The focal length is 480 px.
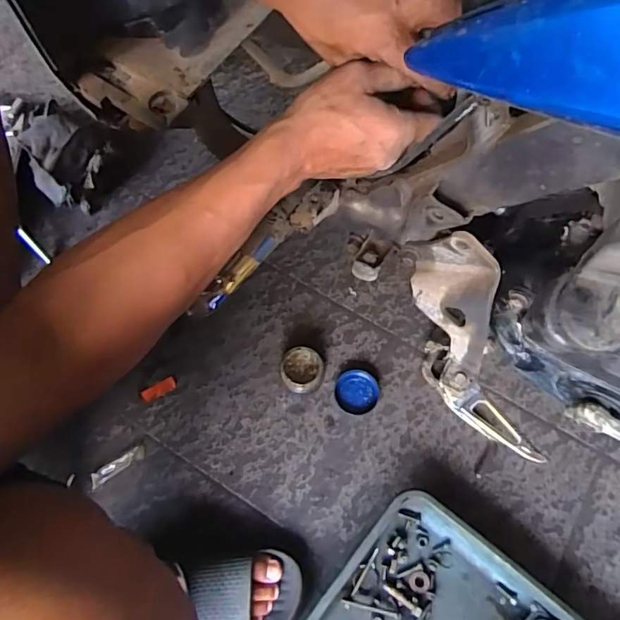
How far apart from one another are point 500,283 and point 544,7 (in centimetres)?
20.1

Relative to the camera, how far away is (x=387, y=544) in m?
0.578

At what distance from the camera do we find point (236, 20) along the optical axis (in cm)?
57.3

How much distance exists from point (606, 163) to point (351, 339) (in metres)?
0.453

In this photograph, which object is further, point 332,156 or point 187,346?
point 187,346

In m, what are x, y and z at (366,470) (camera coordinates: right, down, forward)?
(0.073, 0.206, 0.623)

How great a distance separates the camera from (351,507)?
0.605 meters

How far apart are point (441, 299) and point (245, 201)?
0.183m

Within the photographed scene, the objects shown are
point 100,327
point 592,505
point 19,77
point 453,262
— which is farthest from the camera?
point 19,77

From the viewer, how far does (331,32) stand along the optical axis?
0.340 meters

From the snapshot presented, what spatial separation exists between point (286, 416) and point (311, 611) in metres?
0.224

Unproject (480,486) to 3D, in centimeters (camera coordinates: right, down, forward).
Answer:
(21.5, 22.3, 61.4)

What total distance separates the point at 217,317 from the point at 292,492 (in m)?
0.265

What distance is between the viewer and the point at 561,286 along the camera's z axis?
12.29 inches

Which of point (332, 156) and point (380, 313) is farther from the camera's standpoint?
point (380, 313)

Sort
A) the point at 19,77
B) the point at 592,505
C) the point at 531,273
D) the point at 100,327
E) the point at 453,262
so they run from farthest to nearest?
the point at 19,77, the point at 592,505, the point at 453,262, the point at 531,273, the point at 100,327

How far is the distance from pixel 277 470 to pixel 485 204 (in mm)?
425

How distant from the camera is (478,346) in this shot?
0.428 metres

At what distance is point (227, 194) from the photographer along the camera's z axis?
0.346 m

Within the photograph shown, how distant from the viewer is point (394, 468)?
0.623 metres

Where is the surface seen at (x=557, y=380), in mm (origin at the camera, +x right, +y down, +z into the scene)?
(199, 56, 390)

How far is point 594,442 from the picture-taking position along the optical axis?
63.6 centimetres

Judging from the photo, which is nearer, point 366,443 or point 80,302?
point 80,302
